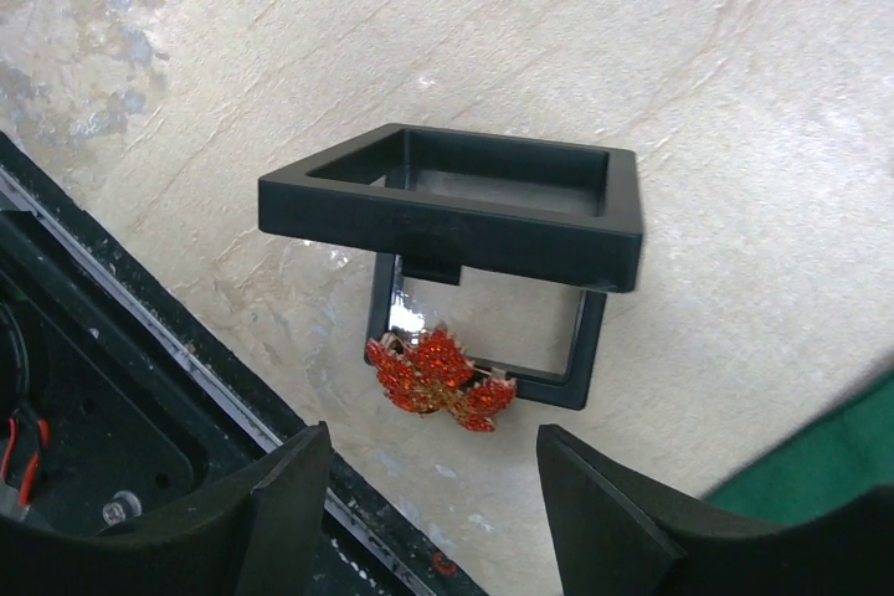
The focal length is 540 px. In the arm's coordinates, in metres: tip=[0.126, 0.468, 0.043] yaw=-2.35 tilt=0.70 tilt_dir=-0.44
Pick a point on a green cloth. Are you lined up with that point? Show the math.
Green cloth: pixel (883, 440)
Where the gripper would land, going straight down: (453, 414)
Offset right in the picture ≈ 0.118 m
Offset up in the picture ≈ -0.001 m
Picture right, in the arm's axes = (cos(yaw), sin(yaw)) = (cos(-2.35), sin(-2.35)) = (-0.703, -0.711)
Picture up, in the arm's axes = (-sin(yaw), cos(yaw)) = (0.711, -0.703)
Move = offset right × picture right + offset up × picture up = 0.118 × (-0.703, -0.711) + (-0.001) × (0.711, -0.703) = (-0.084, -0.083) m
Target = tip + move = (0.126, 0.468) + (-0.084, -0.083) = (0.042, 0.385) m
Distance to move = √((-0.084)² + (-0.083)²) = 0.118 m
Lined up (within 0.02 m)? 0.118 ≥ 0.02, so no
